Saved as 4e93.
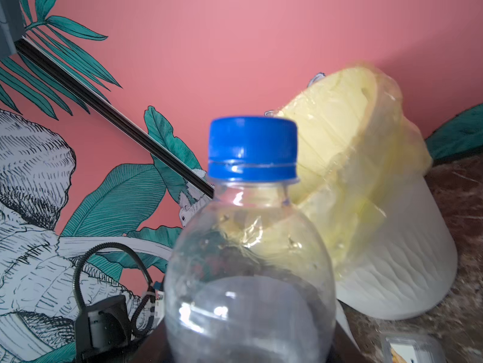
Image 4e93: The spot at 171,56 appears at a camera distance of 517 millimeters.
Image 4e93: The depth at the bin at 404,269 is 240 millimeters.
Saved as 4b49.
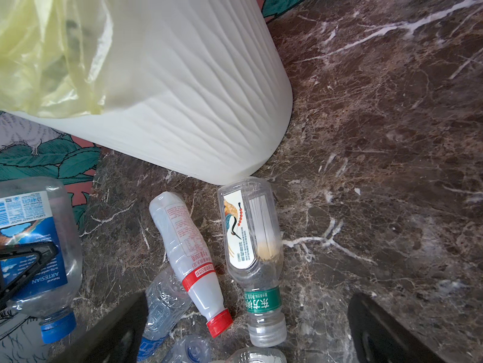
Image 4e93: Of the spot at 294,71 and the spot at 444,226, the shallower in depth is the spot at 444,226.
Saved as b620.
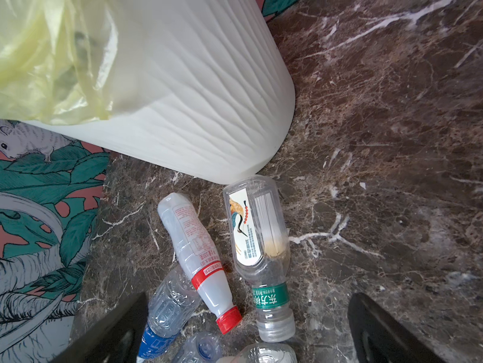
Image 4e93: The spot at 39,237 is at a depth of 576 millimeters.
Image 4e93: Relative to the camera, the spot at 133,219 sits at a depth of 706 millimeters.
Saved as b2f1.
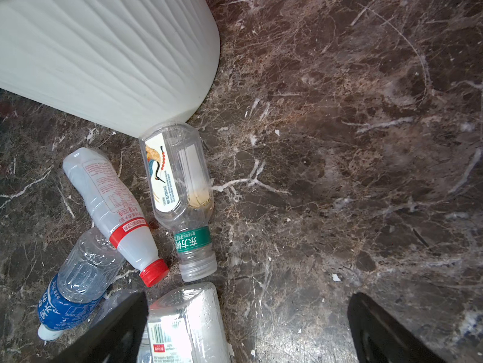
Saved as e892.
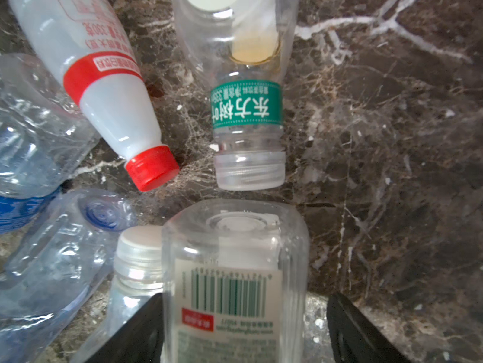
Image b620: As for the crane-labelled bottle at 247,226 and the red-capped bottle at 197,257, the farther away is the red-capped bottle.
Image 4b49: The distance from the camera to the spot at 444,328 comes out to 158 millimeters.
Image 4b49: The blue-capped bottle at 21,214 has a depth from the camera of 222 millimeters.
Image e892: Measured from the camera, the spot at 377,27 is 119 millimeters away.
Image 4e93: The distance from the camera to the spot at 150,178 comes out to 775 millimeters.
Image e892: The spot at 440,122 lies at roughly 110 millimeters from the camera.
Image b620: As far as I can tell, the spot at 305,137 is 278 millimeters from the camera.
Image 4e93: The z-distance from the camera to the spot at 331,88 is 306 millimeters.
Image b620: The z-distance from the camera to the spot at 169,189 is 439 millimeters.
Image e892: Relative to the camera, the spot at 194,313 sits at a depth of 69 millimeters.
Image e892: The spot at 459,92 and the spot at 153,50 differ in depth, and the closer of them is the spot at 459,92.
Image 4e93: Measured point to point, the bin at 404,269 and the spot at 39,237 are 834 millimeters apart.
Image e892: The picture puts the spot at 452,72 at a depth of 109 millimeters.
